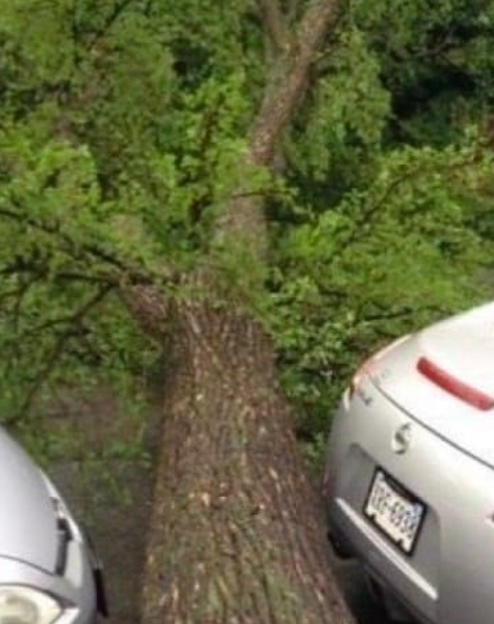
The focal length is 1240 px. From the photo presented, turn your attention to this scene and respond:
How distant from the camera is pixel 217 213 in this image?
4919 millimetres

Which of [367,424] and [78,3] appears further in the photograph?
[78,3]

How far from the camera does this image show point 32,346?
4.99 meters

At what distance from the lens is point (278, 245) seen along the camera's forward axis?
5.46m

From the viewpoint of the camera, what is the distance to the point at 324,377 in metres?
5.06

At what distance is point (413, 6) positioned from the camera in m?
8.12

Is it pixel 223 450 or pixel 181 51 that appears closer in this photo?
pixel 223 450

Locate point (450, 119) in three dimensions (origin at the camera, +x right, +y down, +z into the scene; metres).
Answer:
(2.58, -2.43, 15.96)

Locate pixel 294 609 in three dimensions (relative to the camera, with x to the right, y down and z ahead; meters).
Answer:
(0.11, 0.67, 2.77)

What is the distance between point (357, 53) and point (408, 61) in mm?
4019

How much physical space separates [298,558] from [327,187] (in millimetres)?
4726

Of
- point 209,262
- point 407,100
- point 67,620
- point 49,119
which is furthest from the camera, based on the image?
point 407,100

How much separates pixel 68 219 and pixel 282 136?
2416 mm

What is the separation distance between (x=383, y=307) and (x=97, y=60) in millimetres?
2349

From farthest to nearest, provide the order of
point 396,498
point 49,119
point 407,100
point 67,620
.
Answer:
point 407,100
point 49,119
point 396,498
point 67,620

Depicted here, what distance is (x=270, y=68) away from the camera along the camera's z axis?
23.1 ft

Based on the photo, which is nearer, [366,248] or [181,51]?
[366,248]

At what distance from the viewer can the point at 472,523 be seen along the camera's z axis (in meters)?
3.07

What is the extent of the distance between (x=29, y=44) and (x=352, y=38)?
6.06ft

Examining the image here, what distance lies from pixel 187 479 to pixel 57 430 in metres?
1.72

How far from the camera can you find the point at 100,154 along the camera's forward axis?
6322mm

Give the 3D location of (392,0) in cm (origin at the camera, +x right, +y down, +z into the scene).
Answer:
(85, -181, 739)

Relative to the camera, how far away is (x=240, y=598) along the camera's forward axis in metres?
2.80
